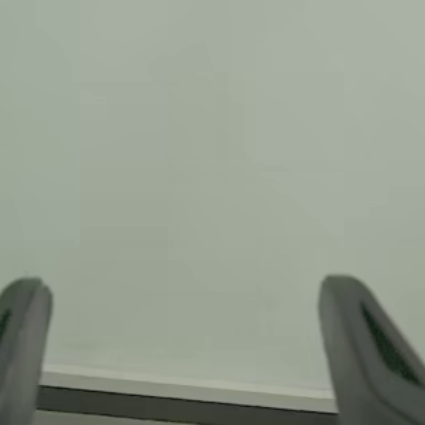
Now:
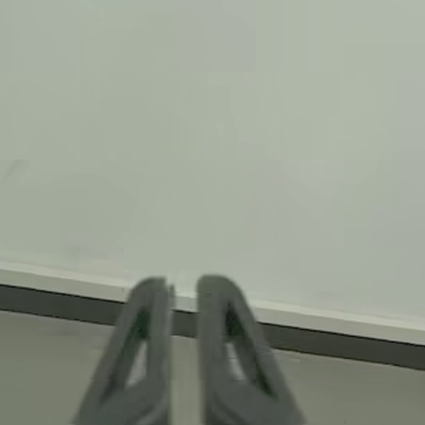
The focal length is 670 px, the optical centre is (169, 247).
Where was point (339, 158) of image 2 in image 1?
[329, 245]
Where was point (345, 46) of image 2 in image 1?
[328, 140]
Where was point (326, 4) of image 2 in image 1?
[307, 103]
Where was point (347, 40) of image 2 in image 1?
[329, 135]
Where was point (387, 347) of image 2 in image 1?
hidden
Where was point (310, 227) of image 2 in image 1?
[305, 312]
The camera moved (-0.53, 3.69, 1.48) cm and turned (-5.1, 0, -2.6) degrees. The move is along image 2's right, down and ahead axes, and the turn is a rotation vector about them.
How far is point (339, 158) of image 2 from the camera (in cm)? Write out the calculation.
In image 1: (329, 245)
Lens distortion: small
Without the rotation = (329, 245) rotated by (5.1, 0, 2.6) degrees = (331, 193)
Parallax in y = 193 - 158 = 35 px
Pixels from centre = 193 - 247 = -54 px
Depth = (focal length * move down - pixels from centre * move ahead) / parallax = (670 * 3.69 - (-54) * 1.48) / 35 = (2472.3 - (-79.92)) / 35 = 2552.22 / 35 = 72.9 cm
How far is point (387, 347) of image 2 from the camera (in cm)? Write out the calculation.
In image 1: hidden, so can't triangulate
Estimated depth ≈ 86.9 cm
